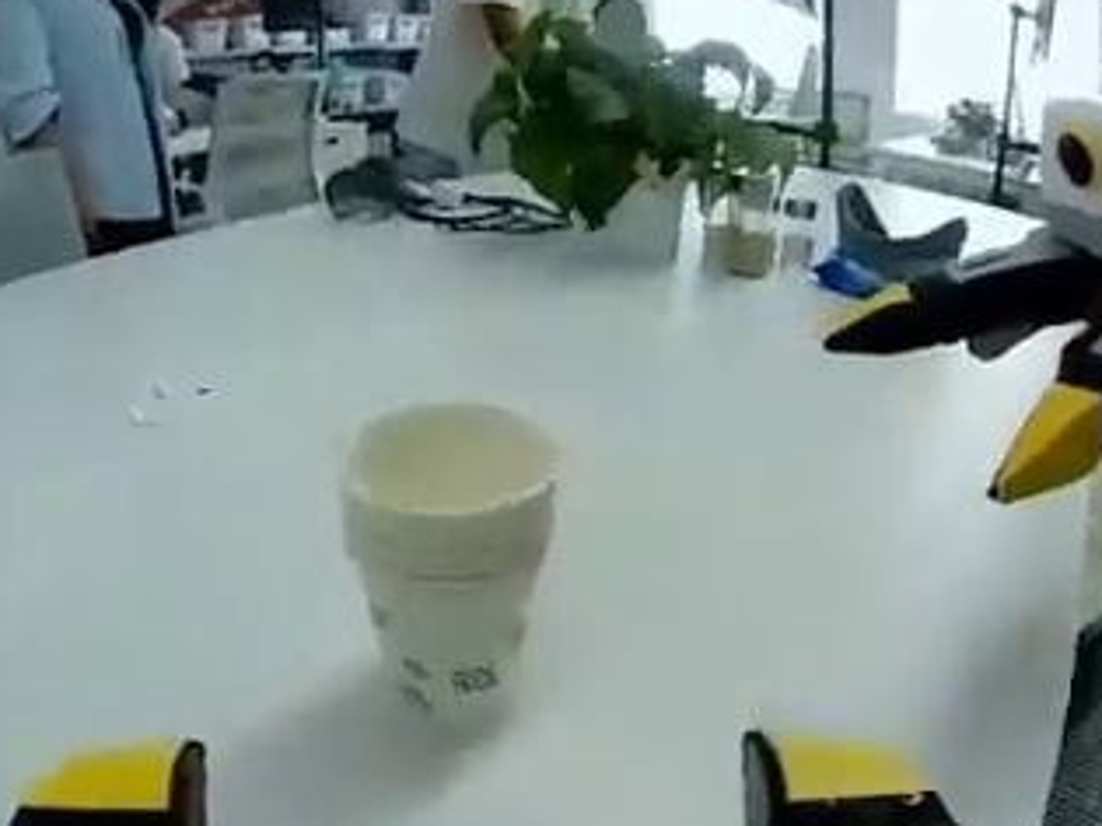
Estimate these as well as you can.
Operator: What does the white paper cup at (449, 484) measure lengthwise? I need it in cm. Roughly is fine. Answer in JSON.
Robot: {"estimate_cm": 12}
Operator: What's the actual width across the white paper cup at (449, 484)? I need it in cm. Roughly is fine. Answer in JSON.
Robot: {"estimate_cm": 6}
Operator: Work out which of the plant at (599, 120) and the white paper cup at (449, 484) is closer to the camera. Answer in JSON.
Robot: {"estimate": "white paper cup"}
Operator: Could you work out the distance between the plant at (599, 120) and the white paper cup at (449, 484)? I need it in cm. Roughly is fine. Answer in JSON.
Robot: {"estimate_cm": 62}
